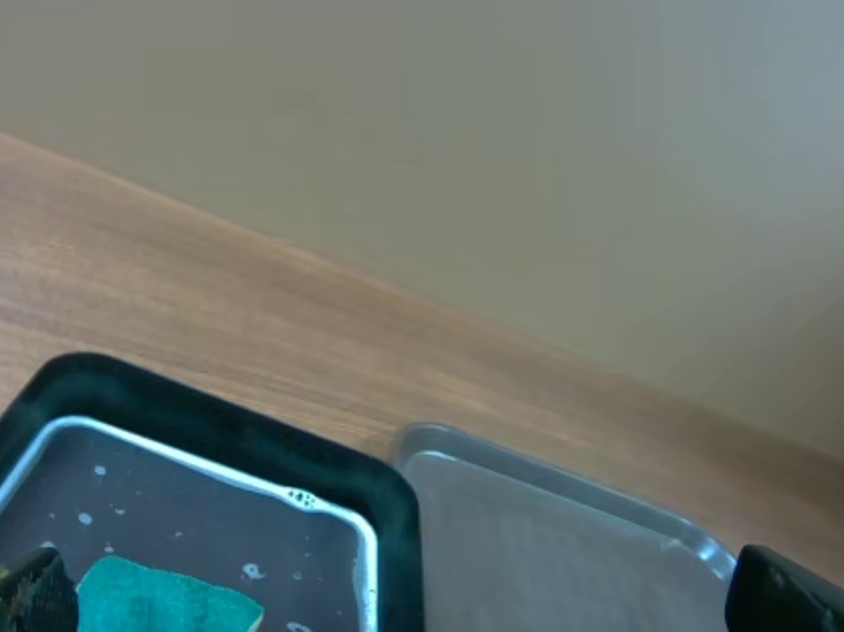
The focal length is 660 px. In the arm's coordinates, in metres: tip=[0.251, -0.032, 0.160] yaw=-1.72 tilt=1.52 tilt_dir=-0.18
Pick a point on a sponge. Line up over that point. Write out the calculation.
Sponge: at (166, 624)
Going straight down, the gripper lands: below the picture
Gap right in the picture ~ -0.017 m
Gap up in the picture ~ 0.082 m
Picture right, in the arm's axes = (cos(yaw), sin(yaw)) = (cos(-1.72), sin(-1.72)) = (-0.149, -0.989)
Picture up, in the arm's axes = (-sin(yaw), cos(yaw)) = (0.989, -0.149)
Move = gap right * picture right + gap up * picture up = -0.017 * (-0.149, -0.989) + 0.082 * (0.989, -0.149) = (0.084, 0.005) m
New position = tip + move = (0.251, -0.032) + (0.084, 0.005) = (0.335, -0.027) m
Distance to move = sqrt(0.084**2 + 0.005**2) = 0.084 m
Already lined up (within 0.02 m)? 0.084 >= 0.02, so no
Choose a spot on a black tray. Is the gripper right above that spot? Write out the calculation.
Black tray: at (93, 402)
Going straight down, the gripper lands: below the picture
Gap right in the picture ~ -0.084 m
Gap up in the picture ~ 0.191 m
Picture right, in the arm's axes = (cos(yaw), sin(yaw)) = (cos(-1.72), sin(-1.72)) = (-0.149, -0.989)
Picture up, in the arm's axes = (-sin(yaw), cos(yaw)) = (0.989, -0.149)
Move = gap right * picture right + gap up * picture up = -0.084 * (-0.149, -0.989) + 0.191 * (0.989, -0.149) = (0.201, 0.055) m
New position = tip + move = (0.251, -0.032) + (0.201, 0.055) = (0.452, 0.023) m
Distance to move = sqrt(0.201**2 + 0.055**2) = 0.208 m
Lined up (within 0.02 m)? 0.208 >= 0.02, so no
